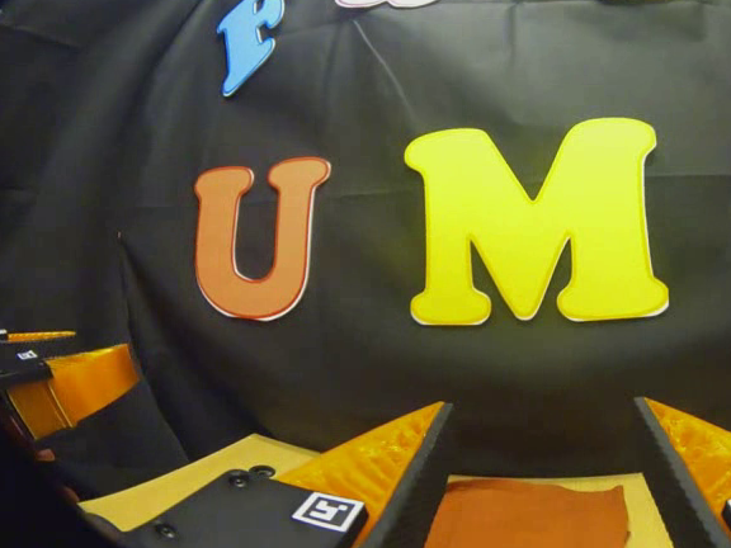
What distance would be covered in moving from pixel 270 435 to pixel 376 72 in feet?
2.791

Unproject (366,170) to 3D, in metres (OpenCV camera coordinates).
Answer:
(-0.005, -0.179, 0.625)

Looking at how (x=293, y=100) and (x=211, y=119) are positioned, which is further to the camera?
(x=211, y=119)

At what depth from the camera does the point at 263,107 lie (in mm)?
716

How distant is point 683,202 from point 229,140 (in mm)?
809

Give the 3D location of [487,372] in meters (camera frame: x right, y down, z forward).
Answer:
(0.167, 0.164, 0.559)

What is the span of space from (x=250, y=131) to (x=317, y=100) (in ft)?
0.516

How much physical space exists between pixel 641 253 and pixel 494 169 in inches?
9.78

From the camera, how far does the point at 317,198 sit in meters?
0.658

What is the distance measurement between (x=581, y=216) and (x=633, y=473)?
51.8 centimetres

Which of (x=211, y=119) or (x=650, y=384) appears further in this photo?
(x=211, y=119)

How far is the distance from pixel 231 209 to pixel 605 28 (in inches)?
29.83

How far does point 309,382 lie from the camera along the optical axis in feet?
2.308

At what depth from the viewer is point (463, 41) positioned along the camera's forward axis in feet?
1.873

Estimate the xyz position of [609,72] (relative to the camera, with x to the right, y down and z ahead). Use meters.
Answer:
(0.345, -0.354, 0.465)

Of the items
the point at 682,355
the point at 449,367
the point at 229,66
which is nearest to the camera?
the point at 682,355

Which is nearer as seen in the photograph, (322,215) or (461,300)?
(461,300)

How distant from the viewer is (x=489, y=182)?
539 mm

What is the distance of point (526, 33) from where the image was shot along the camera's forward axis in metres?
0.532

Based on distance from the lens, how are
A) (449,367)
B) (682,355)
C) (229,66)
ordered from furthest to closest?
(229,66), (449,367), (682,355)

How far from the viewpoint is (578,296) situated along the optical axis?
48.7 cm

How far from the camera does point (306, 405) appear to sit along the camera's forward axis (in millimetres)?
730

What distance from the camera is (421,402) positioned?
625 millimetres
